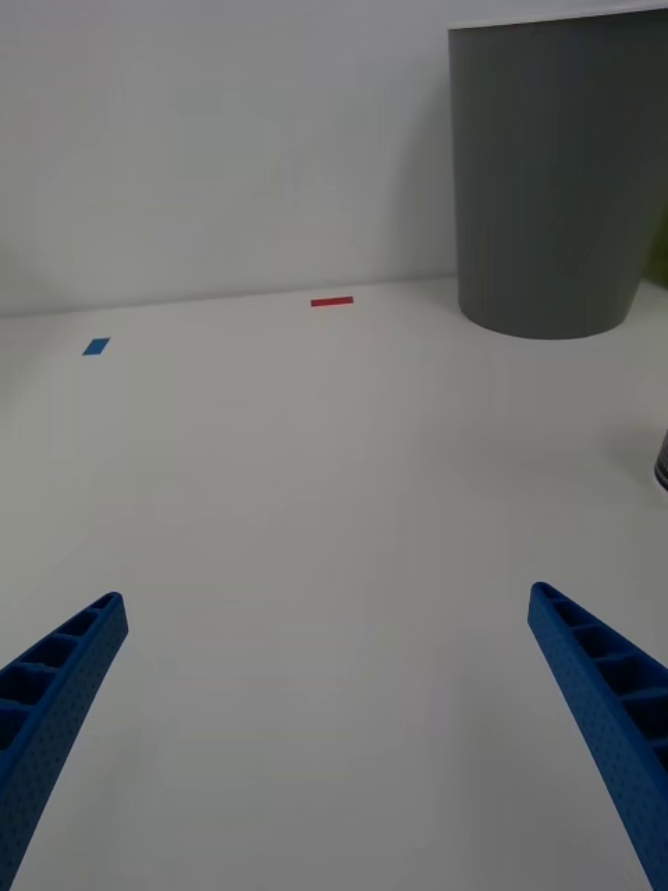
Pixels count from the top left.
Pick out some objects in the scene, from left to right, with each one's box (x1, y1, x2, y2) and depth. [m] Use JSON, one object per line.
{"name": "blue tape piece", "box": [82, 337, 110, 356], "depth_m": 0.550}
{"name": "black cylindrical object", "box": [450, 10, 668, 338], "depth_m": 0.377}

